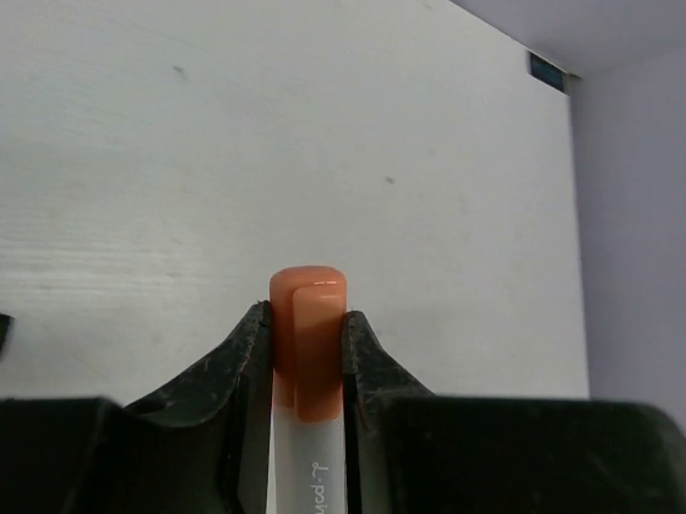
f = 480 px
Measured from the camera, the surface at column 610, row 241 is 72.9cm away.
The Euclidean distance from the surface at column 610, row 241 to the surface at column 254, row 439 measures 78.6cm.
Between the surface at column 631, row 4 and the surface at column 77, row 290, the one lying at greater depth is the surface at column 631, row 4.
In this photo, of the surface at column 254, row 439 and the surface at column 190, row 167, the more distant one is the surface at column 190, row 167.
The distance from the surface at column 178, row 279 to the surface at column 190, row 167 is 7.5cm.
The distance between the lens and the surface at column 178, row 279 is 30.4cm.
